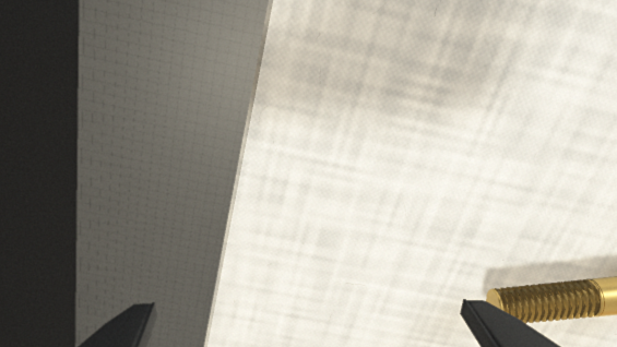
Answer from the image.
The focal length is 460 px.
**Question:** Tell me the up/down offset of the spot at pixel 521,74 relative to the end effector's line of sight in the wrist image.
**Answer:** Jog 4.1 centimeters up.

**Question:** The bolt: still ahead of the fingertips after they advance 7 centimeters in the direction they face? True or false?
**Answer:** True.

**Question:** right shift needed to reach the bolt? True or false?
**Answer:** True.

